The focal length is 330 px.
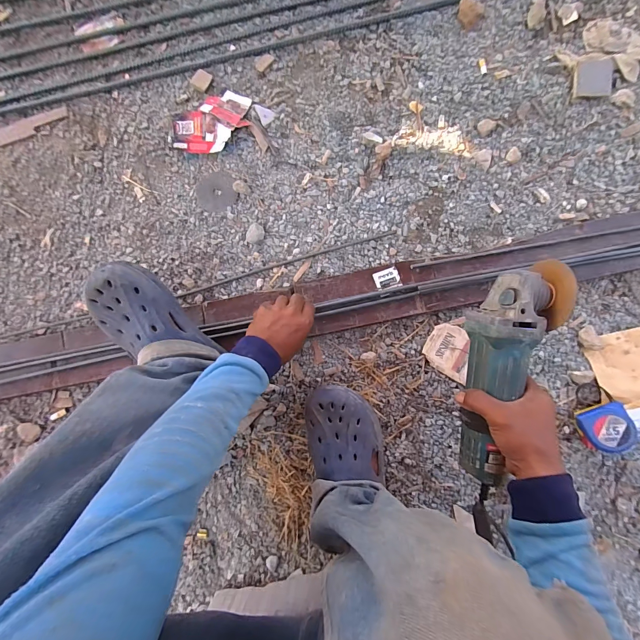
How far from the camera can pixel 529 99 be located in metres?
0.573

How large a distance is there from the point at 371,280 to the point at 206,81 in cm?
47.5

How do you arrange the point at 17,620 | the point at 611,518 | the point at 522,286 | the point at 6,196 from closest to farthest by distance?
the point at 17,620 → the point at 522,286 → the point at 611,518 → the point at 6,196

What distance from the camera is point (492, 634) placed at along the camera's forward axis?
5.33 inches

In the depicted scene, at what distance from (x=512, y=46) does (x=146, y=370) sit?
802mm

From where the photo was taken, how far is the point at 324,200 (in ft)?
1.883

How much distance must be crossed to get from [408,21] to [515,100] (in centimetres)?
24.1

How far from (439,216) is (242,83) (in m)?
0.435

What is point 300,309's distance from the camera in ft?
1.516

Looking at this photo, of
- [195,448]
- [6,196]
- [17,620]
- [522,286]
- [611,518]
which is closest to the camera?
[17,620]

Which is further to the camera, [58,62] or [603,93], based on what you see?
[58,62]

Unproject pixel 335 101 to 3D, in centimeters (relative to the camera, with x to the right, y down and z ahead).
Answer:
(2.8, -39.3, 58.9)

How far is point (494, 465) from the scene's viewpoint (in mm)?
379

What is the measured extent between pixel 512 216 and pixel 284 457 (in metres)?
0.560

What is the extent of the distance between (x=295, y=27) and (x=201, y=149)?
288 millimetres

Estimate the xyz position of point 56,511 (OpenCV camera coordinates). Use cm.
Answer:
(-20.7, 15.0, 25.6)

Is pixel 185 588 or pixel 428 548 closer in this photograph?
pixel 428 548

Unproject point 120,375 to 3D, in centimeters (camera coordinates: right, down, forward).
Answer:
(-22.6, 6.3, 37.1)

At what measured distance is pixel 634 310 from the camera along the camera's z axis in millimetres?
538

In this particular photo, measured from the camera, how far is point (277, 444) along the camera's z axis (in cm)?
53.4

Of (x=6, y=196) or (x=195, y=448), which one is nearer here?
(x=195, y=448)

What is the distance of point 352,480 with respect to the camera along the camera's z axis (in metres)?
0.448

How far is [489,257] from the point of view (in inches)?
21.05
